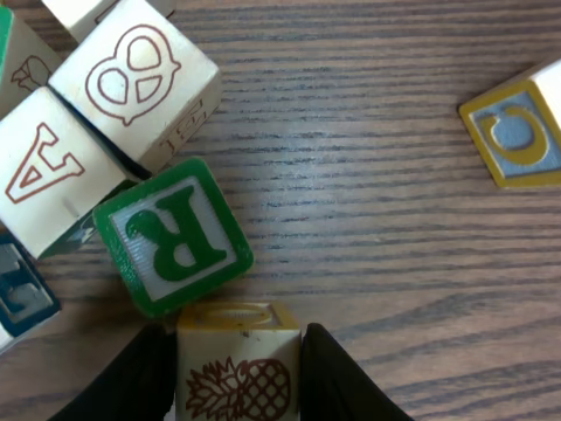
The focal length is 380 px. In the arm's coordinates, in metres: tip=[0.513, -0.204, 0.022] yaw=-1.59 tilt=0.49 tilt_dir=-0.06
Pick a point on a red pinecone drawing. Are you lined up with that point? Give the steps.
Red pinecone drawing: at (242, 391)
Going straight down, the gripper lands at: (220, 345)
Gap right in the picture ≈ 0.005 m
Gap up in the picture ≈ -0.005 m
Picture right, in the arm's axes = (cos(yaw), sin(yaw)) = (cos(-1.59), sin(-1.59)) = (-0.019, -1.000)
Picture up, in the arm's axes = (-sin(yaw), cos(yaw)) = (1.000, -0.019)
Move = gap right · picture right + gap up · picture up = 0.005 · (-0.019, -1.000) + (-0.005) · (1.000, -0.019) = (-0.005, -0.005) m
Target = tip + move = (0.513, -0.204) + (-0.005, -0.005) = (0.508, -0.209) m
Distance to move = √((-0.005)² + (-0.005)²) = 0.007 m
Lined up (within 0.02 m)? 0.007 < 0.02, so yes
